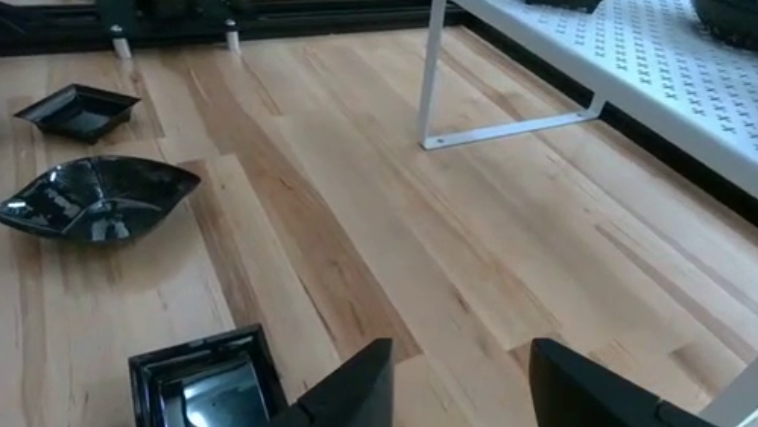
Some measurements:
[INFO] end effector advance needed to reach the square plate located at (204, 389): 105 mm
[INFO] end effector aim correction toward the square plate located at (204, 389): 116 mm left; 80 mm down
